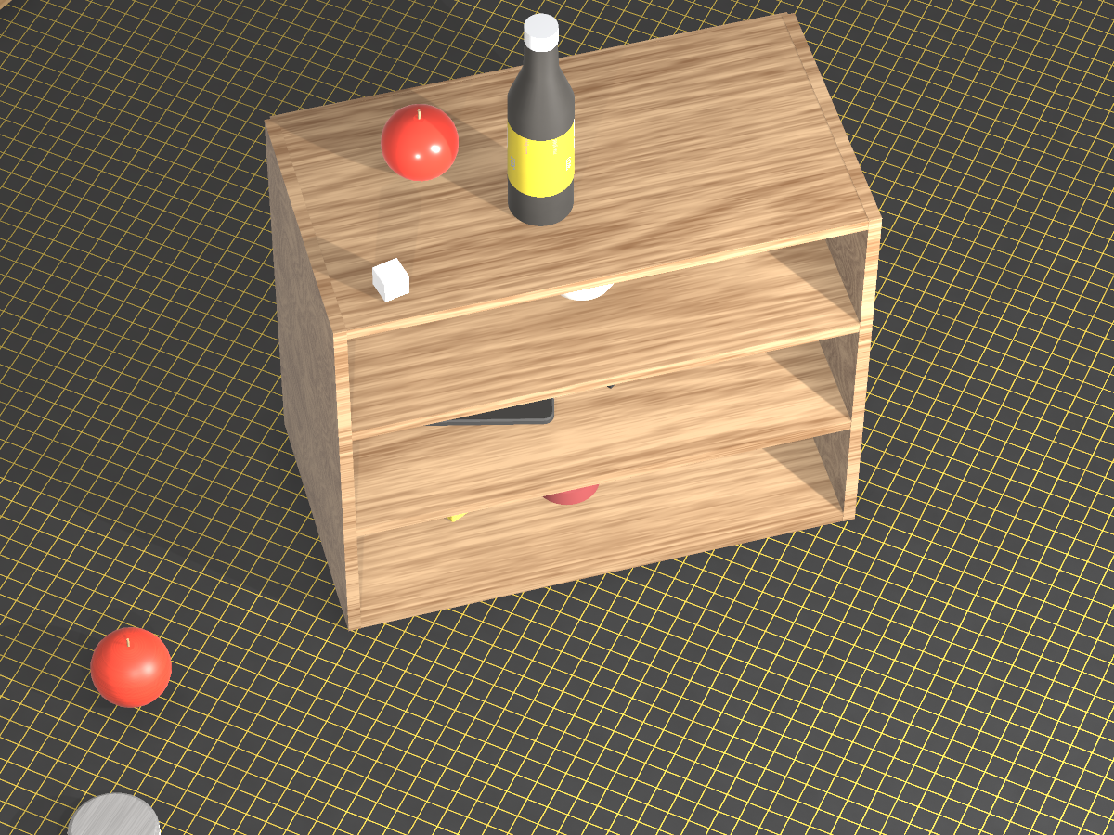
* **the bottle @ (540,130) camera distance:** 4.07 metres
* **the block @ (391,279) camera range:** 4.10 metres
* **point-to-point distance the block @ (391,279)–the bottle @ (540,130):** 0.19 metres
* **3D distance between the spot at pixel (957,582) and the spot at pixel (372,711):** 0.59 metres
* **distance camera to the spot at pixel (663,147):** 4.23 metres
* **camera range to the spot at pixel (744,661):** 4.42 metres
